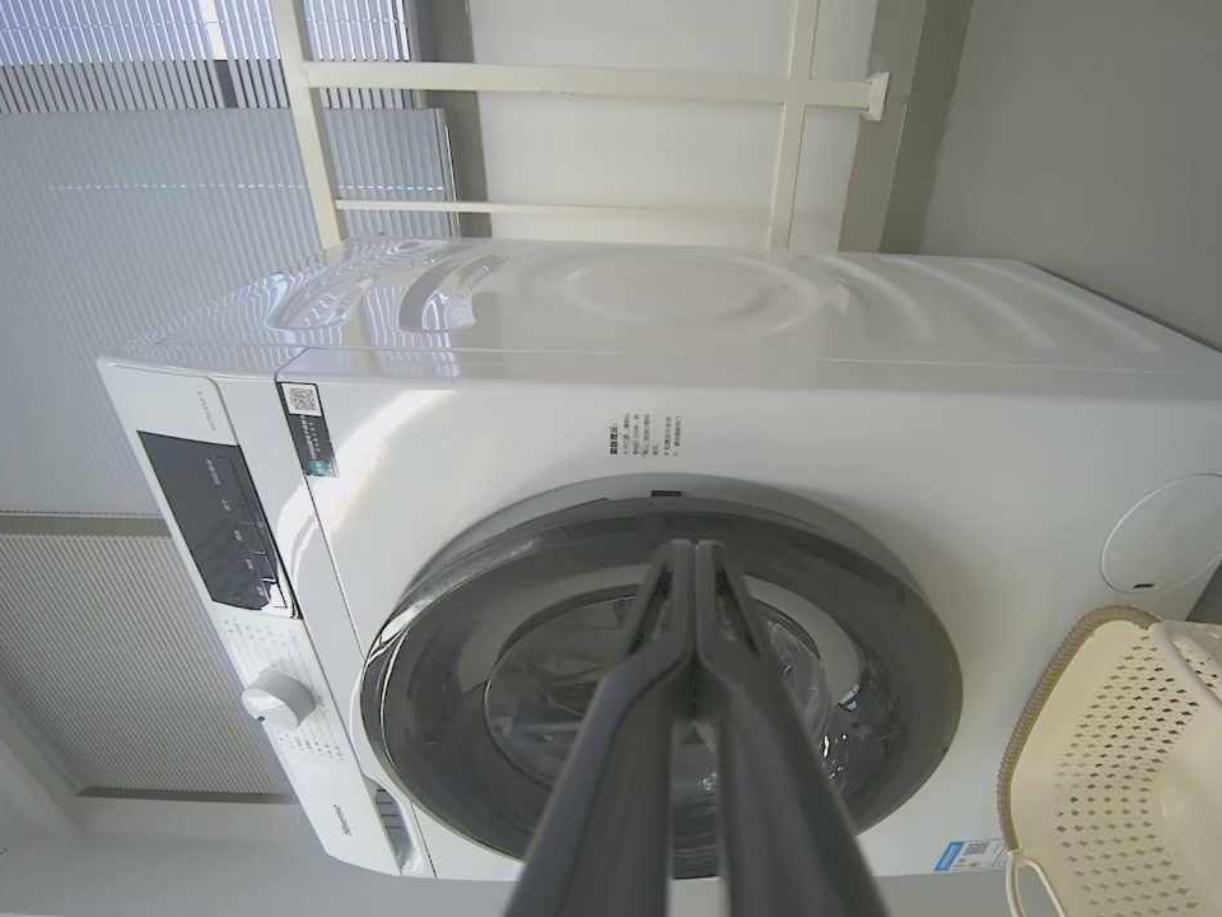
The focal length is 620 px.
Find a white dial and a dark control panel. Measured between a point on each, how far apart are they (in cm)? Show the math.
White dial: at (279, 698), depth ~ 49.7 cm
Dark control panel: at (218, 516), depth ~ 42.1 cm
Offset across the image ~ 15.6 cm
Depth offset = 49.7 - 42.1 = 7.6 cm
Distance = sqrt(offset across the image**2 + depth offset**2) = sqrt(15.6**2 + 7.6**2) = 17.4 cm
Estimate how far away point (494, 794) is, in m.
0.54
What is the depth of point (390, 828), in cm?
61.5
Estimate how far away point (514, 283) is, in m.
0.54
